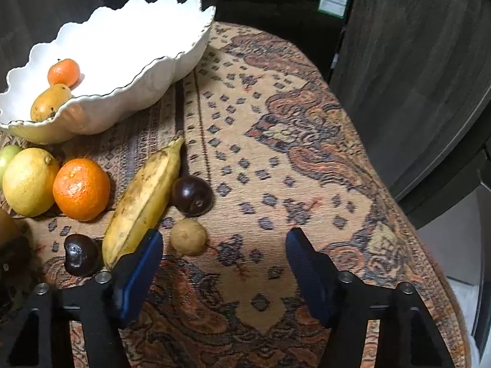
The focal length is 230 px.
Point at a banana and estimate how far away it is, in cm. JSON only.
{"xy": [143, 203], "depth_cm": 13.1}
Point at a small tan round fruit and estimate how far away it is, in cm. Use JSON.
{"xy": [188, 239], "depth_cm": 12.4}
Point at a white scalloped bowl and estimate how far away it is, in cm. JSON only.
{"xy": [131, 51], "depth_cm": 26.8}
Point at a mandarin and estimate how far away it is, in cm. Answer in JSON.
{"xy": [82, 184], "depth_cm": 13.1}
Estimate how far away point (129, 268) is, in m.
0.077
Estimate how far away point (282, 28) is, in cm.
34.5
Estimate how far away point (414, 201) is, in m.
0.443
